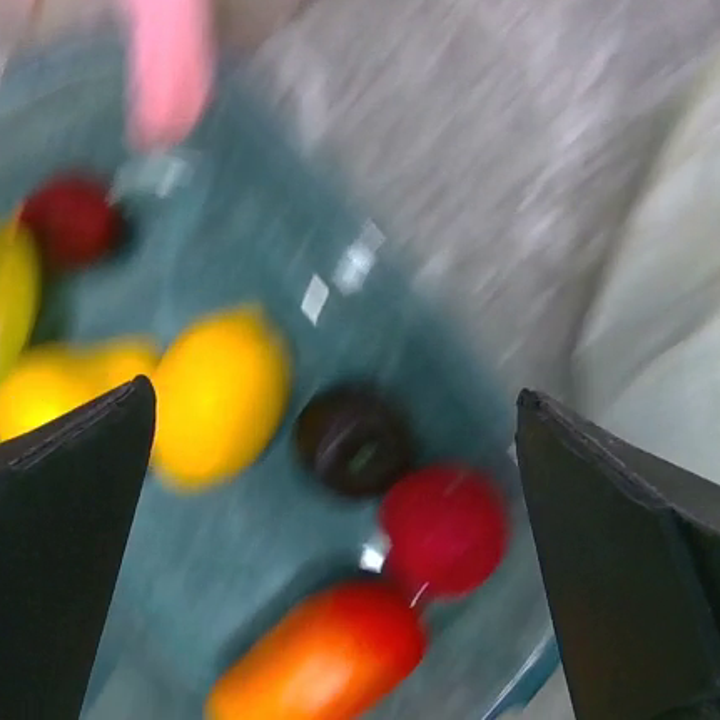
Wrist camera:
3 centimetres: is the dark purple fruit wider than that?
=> Yes
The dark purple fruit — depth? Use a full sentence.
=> Seen from the camera, the dark purple fruit lies at a depth of 31.5 centimetres.
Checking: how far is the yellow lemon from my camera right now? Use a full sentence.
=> Along the camera's viewing axis, the yellow lemon is 30.6 centimetres out.
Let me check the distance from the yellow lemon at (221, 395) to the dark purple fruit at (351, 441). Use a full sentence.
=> The real-world distance between the yellow lemon and the dark purple fruit is approximately 6.6 centimetres.
